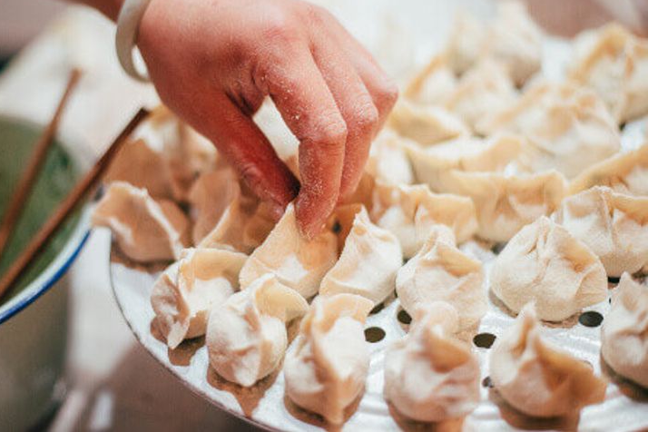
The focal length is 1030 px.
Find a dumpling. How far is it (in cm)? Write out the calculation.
Location: (561, 128)
Edges: (495, 116), (620, 141)
Apparent span = √((620 − 495)² + (141 − 116)²) = 127 px
Actual span ≈ 6.6 cm
Depth = focal length × actual span / apparent span = 1030 × 6.6 / 127 = 53.5 cm
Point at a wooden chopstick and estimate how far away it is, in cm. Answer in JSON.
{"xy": [15, 208], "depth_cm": 57.3}
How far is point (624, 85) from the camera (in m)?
0.559
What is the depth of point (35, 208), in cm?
62.2
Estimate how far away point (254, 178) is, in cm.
49.5
